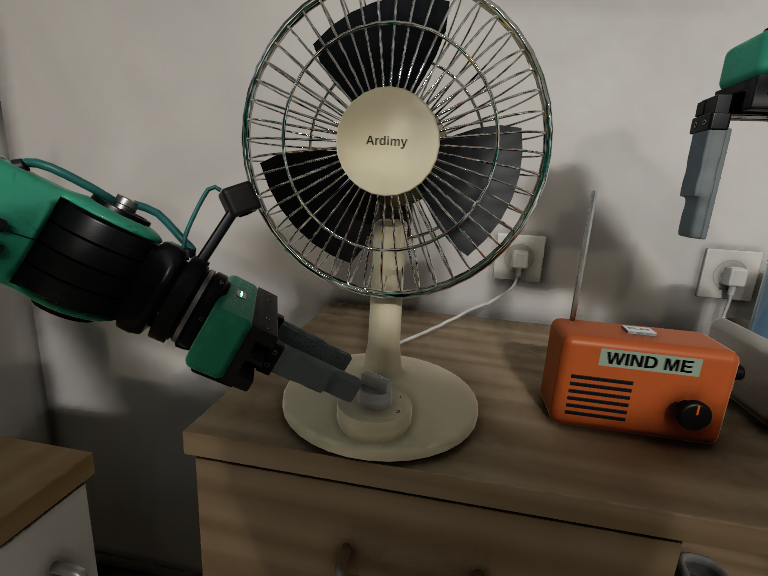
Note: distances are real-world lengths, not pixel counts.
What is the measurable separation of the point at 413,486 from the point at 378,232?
0.760 feet

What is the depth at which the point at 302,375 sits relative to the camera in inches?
12.75

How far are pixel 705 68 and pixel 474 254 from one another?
1.471 ft

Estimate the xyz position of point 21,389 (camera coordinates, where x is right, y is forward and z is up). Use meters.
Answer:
(-0.848, 0.967, -0.238)

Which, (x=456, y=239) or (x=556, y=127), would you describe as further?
(x=556, y=127)

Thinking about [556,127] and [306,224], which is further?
[556,127]

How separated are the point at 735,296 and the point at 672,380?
437 mm

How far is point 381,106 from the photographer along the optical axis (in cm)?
30.9

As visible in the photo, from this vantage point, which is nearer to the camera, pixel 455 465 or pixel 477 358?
pixel 455 465

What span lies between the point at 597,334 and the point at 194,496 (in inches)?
40.31

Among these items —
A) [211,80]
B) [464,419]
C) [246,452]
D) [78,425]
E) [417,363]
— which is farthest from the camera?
[78,425]

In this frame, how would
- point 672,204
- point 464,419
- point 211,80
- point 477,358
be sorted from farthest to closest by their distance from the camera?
point 211,80 → point 672,204 → point 477,358 → point 464,419

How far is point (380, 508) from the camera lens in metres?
0.37

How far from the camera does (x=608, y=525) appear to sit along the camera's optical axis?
33.2cm

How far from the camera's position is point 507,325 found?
748mm

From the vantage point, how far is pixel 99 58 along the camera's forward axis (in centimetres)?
80.7

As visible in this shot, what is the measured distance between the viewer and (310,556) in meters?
0.40

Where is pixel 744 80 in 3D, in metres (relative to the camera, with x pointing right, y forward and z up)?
(0.236, 0.271, 0.136)

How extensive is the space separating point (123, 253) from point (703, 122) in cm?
40.6

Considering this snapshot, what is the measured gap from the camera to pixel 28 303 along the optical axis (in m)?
0.96

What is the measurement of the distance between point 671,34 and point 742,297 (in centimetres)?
44.0

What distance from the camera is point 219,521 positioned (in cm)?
40.5

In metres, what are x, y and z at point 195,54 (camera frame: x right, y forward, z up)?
(-0.352, 0.772, 0.436)
